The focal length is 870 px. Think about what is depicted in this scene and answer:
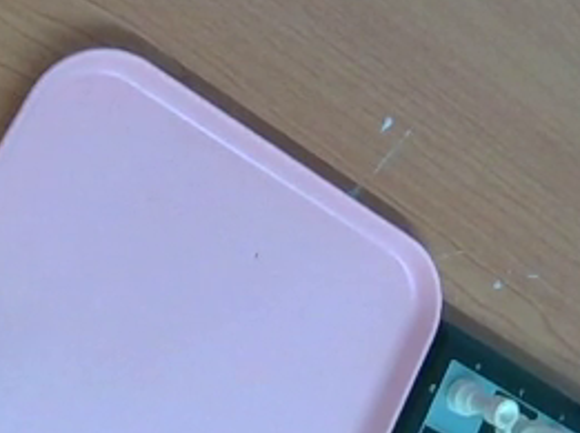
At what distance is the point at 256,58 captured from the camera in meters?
0.376

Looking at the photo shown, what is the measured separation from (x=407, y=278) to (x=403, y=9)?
0.127 m

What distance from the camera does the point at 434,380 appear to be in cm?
42.2

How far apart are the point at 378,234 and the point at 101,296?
0.134 m

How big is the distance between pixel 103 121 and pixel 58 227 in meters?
0.046

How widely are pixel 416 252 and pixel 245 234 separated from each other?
0.282 feet

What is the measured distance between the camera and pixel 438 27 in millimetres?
425

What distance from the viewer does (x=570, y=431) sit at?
0.465 m

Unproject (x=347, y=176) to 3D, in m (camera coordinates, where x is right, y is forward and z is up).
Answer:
(0.026, 0.406, 0.019)

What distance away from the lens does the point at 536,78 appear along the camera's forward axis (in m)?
0.460

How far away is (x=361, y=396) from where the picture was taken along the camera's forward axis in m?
0.415

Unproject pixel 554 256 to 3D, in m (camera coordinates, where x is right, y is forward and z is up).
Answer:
(0.137, 0.476, -0.020)

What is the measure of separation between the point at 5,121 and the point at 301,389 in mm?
176

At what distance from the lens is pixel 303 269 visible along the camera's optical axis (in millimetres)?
394

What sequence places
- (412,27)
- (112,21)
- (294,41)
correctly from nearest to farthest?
(112,21)
(294,41)
(412,27)

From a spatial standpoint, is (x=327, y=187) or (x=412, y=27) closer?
(x=327, y=187)

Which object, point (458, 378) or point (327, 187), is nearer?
point (327, 187)

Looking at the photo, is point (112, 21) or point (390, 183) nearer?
point (112, 21)

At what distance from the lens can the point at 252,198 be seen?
378mm

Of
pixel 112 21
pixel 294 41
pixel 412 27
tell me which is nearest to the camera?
pixel 112 21

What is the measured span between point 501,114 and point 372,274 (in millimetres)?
110

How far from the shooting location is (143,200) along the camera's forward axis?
0.353 m

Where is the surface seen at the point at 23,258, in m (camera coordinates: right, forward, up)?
(-0.103, 0.329, -0.016)
